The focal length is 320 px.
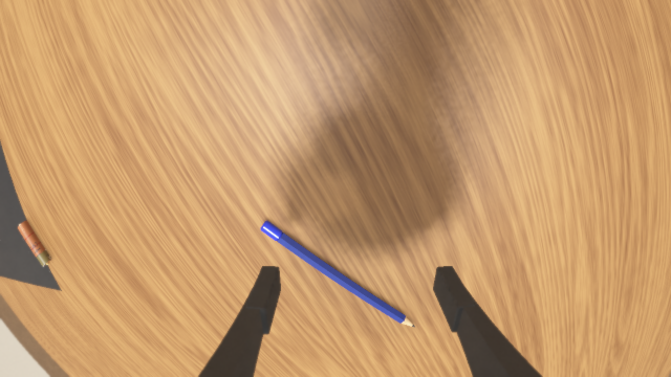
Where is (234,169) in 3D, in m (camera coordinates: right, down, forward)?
(-0.058, -0.011, 0.177)

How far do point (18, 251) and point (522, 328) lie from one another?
21.19 inches

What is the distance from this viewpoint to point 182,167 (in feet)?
0.592

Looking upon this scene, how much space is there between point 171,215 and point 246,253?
0.191 feet

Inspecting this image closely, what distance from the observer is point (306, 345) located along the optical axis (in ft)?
0.750

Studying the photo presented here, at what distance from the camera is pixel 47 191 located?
0.204m

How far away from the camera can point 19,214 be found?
0.728ft

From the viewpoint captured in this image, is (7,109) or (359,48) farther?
(7,109)

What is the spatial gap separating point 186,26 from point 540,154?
0.211 meters

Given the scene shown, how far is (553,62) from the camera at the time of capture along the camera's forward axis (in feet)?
0.445

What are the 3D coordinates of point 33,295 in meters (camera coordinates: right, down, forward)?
(-0.413, 0.147, 0.279)

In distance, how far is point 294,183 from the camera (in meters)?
0.177

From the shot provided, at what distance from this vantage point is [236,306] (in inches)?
8.66

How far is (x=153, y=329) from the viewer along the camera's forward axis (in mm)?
249

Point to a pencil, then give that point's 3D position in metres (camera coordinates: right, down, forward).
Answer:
(332,272), at (-0.002, 0.051, 0.191)

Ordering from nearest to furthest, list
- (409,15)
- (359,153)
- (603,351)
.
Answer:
(409,15), (359,153), (603,351)

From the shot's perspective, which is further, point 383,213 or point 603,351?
point 603,351

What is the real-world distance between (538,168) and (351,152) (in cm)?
10.9

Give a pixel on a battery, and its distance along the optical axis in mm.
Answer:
(35,243), 220 mm
